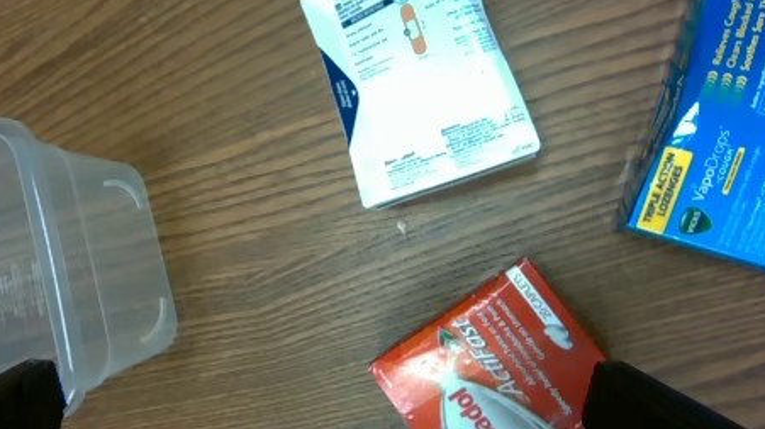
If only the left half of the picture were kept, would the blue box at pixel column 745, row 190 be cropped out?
yes
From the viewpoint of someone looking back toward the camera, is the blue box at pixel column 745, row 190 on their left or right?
left
